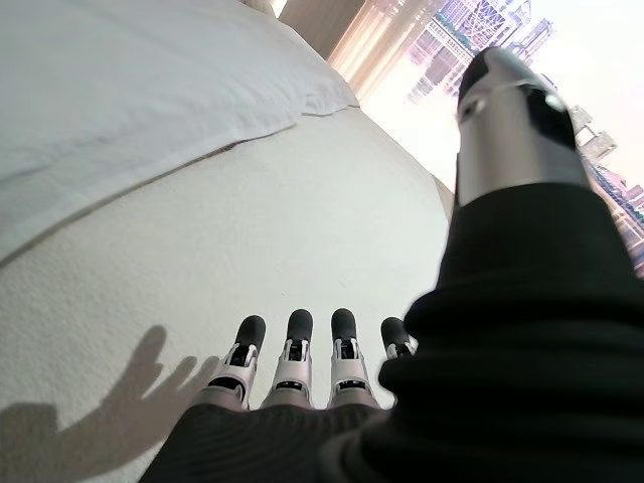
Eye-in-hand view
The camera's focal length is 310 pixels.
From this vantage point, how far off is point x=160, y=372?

Roughly 9.6 inches

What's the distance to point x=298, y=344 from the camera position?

Roughly 4.6 inches

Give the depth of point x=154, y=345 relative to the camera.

Roughly 9.8 inches

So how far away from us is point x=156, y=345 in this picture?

Roughly 9.8 inches

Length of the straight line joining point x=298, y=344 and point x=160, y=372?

Roughly 7.1 inches

